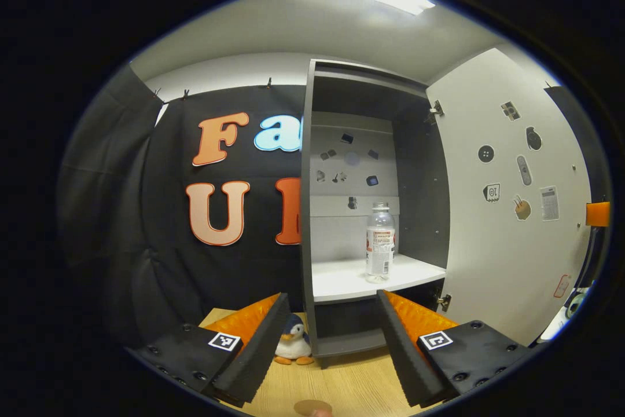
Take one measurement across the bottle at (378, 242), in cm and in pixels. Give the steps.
True size ≈ 6.2 cm
Edges: (366, 242), (395, 243)
Apparent size = sqrt((395 - 366)^2 + (243 - 242)^2) = 29 px
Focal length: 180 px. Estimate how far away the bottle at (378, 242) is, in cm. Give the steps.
Distance from the camera = focal length * true size / apparent size = 180 * 6.2 / 29 = 38.5 cm
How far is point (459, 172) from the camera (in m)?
0.359
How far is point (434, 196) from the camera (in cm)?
47.4
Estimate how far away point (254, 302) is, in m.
0.713
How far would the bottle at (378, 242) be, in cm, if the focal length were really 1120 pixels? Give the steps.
Distance from the camera = focal length * true size / apparent size = 1120 * 6.2 / 29 = 239.4 cm
